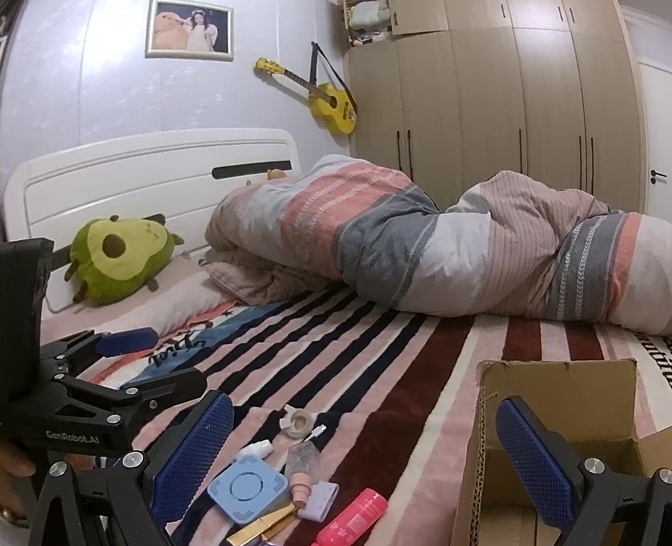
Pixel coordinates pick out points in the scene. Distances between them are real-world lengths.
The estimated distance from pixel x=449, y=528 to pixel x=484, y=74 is 7.4 feet.
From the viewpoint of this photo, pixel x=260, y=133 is 4.8 feet away.
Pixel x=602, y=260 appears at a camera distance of 1.5 feet.
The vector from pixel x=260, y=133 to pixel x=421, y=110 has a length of 3.8 feet.
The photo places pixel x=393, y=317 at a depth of 2.3 feet.
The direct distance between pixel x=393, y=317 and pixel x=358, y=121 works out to 6.5 feet.
